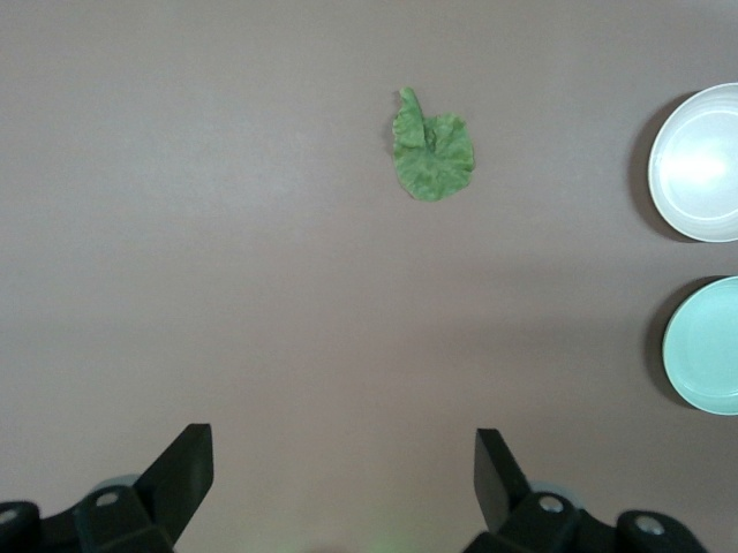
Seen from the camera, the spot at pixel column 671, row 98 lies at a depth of 22.8 in.
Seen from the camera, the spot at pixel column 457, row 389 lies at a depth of 25.4 in.
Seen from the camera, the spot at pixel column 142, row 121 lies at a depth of 23.3 in.
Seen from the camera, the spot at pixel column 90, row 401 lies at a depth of 25.8 in.
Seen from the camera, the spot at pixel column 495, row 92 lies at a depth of 22.9 in.
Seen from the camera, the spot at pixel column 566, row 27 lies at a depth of 22.3 in.
